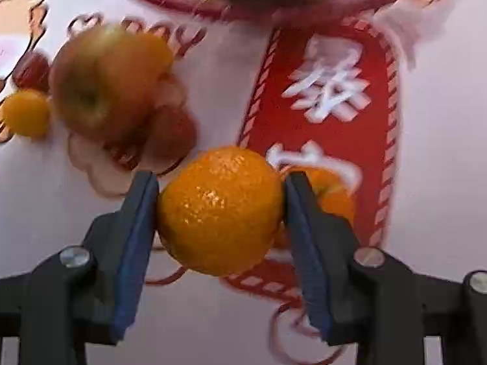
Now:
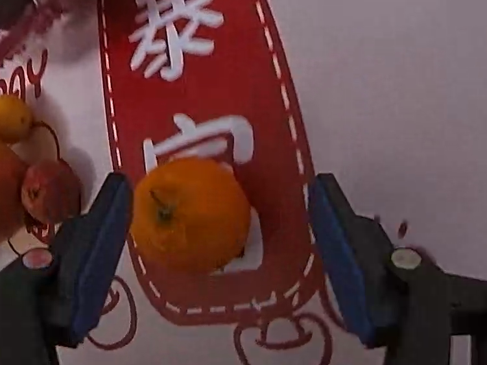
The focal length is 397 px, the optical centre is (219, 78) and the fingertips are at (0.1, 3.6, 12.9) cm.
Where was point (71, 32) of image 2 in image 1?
[236, 36]
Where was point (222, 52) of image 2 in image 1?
[360, 124]
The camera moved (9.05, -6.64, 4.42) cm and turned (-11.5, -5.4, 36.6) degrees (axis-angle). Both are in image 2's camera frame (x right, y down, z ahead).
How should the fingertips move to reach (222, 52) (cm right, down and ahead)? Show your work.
In image 1: (360, 124)
Lens distortion: small
With the camera's turn undone = (360, 124) rotated by (11.5, 5.4, -36.6) degrees = (379, -61)
Parallax in x = 379 - 222 = 157 px
Pixels from centre = 379 - 219 = 160 px
Depth = (focal length * move right - pixels from centre * move ahead) / parallax = (397 * 9.05 - 160 * 4.42) / 157 = (3592.85 - 707.2) / 157 = 2885.65 / 157 = 18.4 cm
Right of the camera = (x - centre x) * depth / focal length = (222 - 219) * 18.4 / 397 = 0.1 cm
Down from the camera = (y - centre y) * depth / focal length = (52 - 78) * 18.4 / 397 = -1.2 cm
From the fingertips = (right, down, depth) - fingertips = (0.1, -1.2, 18.4) - (0.1, 3.6, 12.9) = (0.0, -4.8, 5.5) cm
If I closed now, would that point be between the fingertips? no
